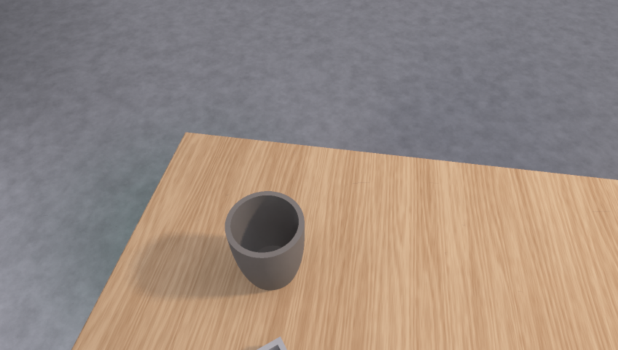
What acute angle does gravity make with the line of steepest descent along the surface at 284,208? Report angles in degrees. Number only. 1
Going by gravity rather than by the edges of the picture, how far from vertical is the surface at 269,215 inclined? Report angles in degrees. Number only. 3
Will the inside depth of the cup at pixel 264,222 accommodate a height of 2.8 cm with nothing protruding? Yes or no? yes
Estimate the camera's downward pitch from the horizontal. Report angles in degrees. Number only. 50
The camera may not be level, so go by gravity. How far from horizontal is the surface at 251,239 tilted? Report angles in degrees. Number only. 81
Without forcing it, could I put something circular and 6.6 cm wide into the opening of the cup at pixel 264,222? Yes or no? no
